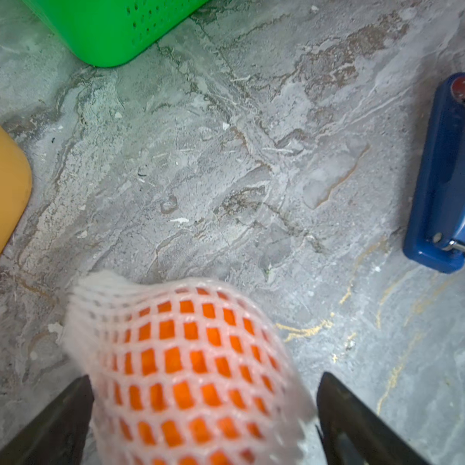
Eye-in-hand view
left/right + up/down from the gripper axis to the green basket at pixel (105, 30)
In millimeters, please. Answer in a sentence.
Answer: The in-plane displacement between the gripper axis and the green basket amounts to 67 millimetres left and 127 millimetres up.
Quick check: fingertips to the green basket, along the approach axis, how far? In millimeters, please. Answer in a sentence.
Answer: The approach depth from the fingertips to the green basket is about 159 millimetres.
